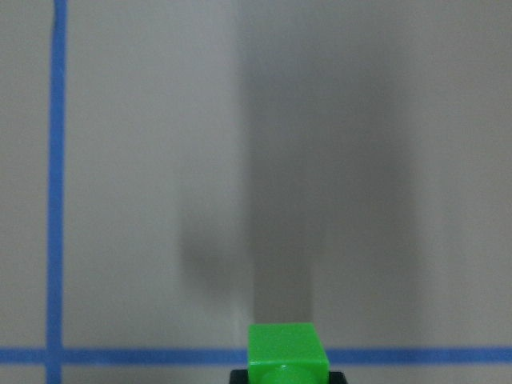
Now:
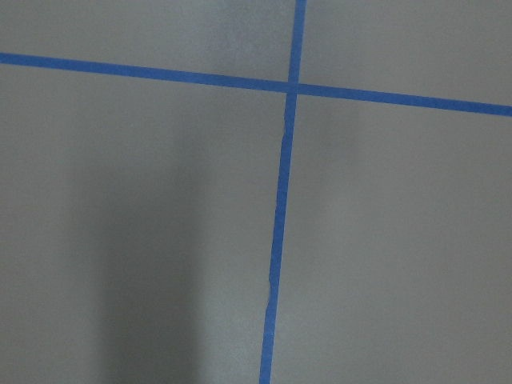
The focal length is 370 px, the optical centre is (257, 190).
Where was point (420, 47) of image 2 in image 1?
out of view
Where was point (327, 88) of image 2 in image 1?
out of view
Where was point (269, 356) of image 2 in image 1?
[66, 114]
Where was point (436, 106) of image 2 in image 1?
out of view
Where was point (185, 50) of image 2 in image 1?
out of view
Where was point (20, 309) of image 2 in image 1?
out of view
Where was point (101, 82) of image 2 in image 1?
out of view
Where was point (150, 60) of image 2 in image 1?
out of view
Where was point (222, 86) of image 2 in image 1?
out of view
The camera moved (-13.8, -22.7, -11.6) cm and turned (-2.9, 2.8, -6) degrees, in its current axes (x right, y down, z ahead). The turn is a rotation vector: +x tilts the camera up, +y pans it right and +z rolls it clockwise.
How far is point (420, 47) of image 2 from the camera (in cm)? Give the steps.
In image 1: out of view, so can't triangulate
Depth ≈ 35.1 cm
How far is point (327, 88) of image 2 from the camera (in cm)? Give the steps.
In image 1: out of view, so can't triangulate
Depth ≈ 34.7 cm
